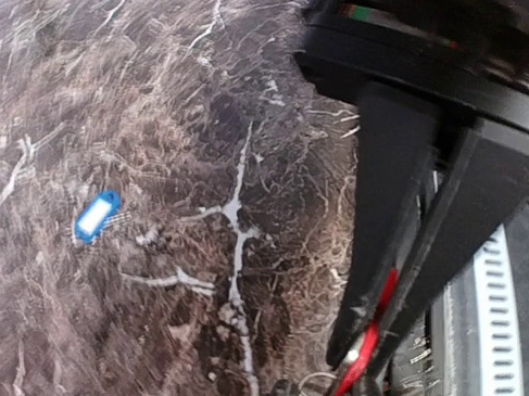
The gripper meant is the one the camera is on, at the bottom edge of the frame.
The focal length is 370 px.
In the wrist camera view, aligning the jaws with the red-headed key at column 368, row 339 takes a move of 11 mm to the right and 15 mm up.
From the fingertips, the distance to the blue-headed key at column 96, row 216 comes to 244 mm.
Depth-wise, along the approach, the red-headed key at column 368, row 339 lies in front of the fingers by 7 mm.
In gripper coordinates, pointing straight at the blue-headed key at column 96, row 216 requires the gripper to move down.
